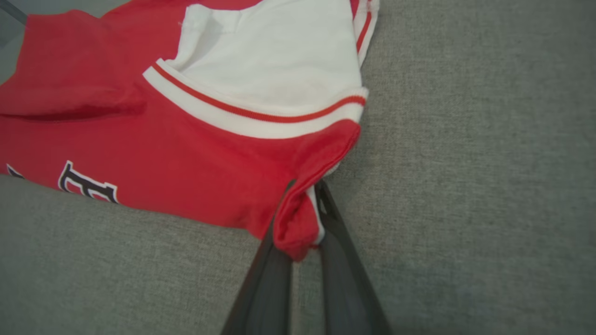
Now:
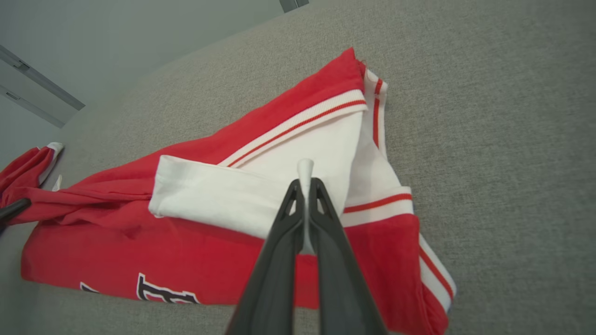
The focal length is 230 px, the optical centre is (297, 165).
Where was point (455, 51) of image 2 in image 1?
[518, 103]
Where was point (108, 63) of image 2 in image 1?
out of view
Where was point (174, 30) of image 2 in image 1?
out of view
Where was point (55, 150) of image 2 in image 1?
out of view
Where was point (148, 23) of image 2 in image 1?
out of view
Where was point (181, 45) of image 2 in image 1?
out of view
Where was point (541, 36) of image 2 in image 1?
out of view
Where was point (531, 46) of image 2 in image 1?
out of view
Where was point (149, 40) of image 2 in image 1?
out of view
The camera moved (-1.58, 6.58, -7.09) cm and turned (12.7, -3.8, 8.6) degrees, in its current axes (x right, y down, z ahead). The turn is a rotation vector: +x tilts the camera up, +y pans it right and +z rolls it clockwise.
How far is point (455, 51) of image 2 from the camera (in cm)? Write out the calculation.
Match in image 1: (518, 103)
Lens distortion: too large to triangulate
Depth ≈ 17.1 cm
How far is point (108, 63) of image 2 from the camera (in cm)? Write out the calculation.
Match in image 1: out of view, so can't triangulate
Depth ≈ 73.2 cm
